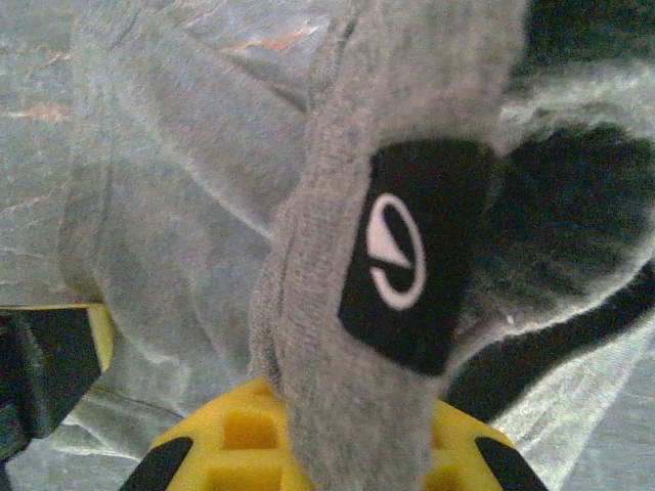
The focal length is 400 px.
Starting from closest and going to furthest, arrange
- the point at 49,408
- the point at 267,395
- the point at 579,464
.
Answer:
the point at 267,395 < the point at 49,408 < the point at 579,464

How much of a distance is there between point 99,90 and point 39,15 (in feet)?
0.167

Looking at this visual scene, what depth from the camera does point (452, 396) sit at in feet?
0.671

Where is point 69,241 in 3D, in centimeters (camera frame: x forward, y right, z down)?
(23.4, -15.5, 0.0)

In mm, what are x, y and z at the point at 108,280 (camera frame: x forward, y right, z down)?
(235, -132, 23)

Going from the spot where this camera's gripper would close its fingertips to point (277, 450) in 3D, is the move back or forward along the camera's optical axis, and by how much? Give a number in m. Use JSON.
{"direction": "back", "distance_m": 0.032}

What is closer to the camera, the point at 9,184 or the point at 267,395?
the point at 267,395

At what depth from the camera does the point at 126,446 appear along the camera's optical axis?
247 mm

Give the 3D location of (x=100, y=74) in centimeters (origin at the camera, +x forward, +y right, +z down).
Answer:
(22.0, -12.8, -9.3)

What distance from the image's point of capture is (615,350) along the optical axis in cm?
21.1

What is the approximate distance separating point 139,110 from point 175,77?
0.028 meters

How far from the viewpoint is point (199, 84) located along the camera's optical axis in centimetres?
21.7

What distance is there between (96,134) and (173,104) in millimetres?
48

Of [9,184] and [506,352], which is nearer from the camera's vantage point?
[506,352]

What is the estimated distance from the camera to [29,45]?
0.725 feet

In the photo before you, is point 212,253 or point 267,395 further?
point 212,253

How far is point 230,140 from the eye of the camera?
21.9cm

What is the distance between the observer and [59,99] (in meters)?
0.223

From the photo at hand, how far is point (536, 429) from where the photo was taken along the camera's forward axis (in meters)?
0.214

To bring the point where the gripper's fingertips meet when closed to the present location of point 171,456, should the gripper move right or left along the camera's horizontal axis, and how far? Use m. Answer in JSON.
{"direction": "left", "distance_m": 0.024}

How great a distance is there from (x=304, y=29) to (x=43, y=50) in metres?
0.147

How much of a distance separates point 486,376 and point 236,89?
0.201 m

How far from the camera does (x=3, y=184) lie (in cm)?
23.2

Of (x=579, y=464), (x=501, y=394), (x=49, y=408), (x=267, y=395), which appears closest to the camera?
(x=267, y=395)

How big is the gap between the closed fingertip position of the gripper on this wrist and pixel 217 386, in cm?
16.8

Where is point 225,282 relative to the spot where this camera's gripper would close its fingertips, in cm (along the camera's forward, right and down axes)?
(13.6, -6.1, -1.2)

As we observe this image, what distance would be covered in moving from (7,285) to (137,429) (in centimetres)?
11.8
